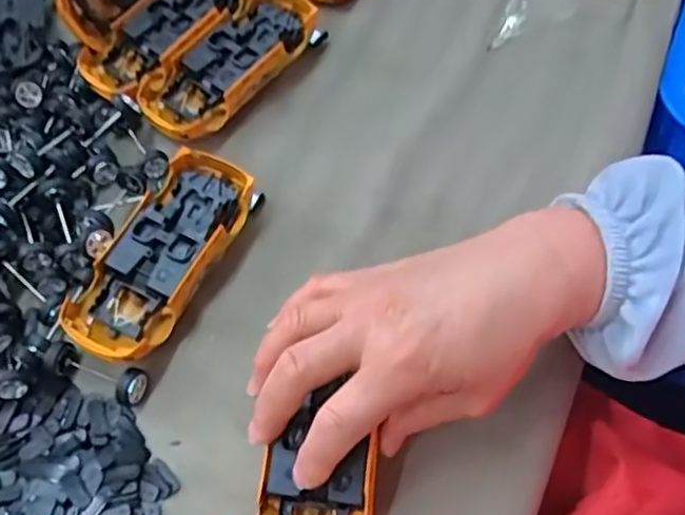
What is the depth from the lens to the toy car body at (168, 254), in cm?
38.8
